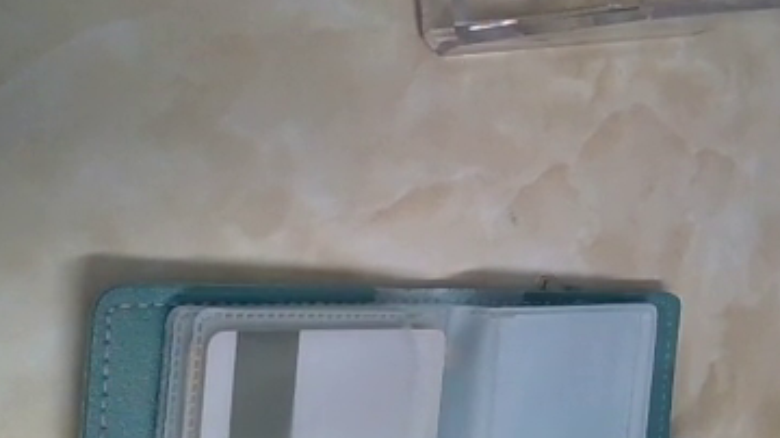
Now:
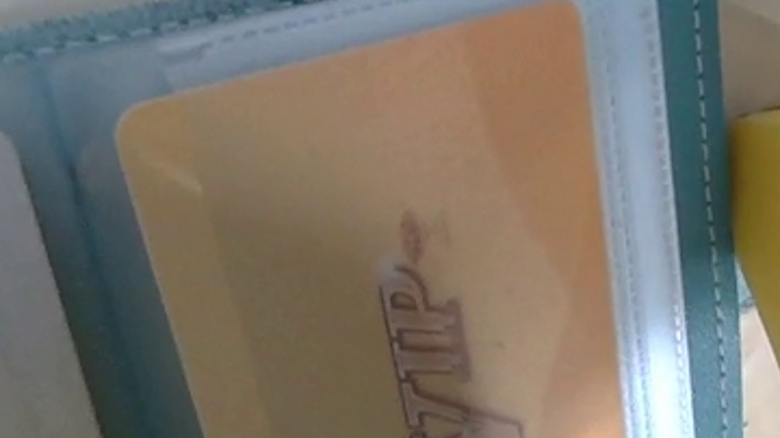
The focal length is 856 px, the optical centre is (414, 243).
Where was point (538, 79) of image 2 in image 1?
[592, 359]
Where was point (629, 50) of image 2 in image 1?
[627, 355]
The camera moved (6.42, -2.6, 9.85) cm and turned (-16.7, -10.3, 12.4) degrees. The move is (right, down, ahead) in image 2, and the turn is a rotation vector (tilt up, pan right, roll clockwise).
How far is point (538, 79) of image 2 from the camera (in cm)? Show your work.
Match in image 1: (592, 359)
Lens distortion: small
With the camera's turn undone = (592, 359) rotated by (16.7, 10.3, -12.4) degrees = (758, 47)
Disparity in x = 758 - 538 = 220 px
Pixels from centre = 758 - 414 = 344 px
Depth = (focal length × move right - pixels from centre × move ahead) / disparity = (856 × 6.42 - 344 × 9.85) / 220 = (5495.52 - 3388.4) / 220 = 2107.12 / 220 = 9.6 cm
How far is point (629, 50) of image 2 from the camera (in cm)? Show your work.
Match in image 1: (627, 355)
Lens distortion: small
With the camera's turn undone = (627, 355) rotated by (16.7, 10.3, -12.4) degrees = (797, 34)
Disparity in x = 797 - 629 = 168 px
Pixels from centre = 797 - 414 = 383 px
Depth = (focal length × move right - pixels from centre × move ahead) / disparity = (856 × 6.42 - 383 × 9.85) / 168 = (5495.52 - 3772.55) / 168 = 1722.97 / 168 = 10.3 cm
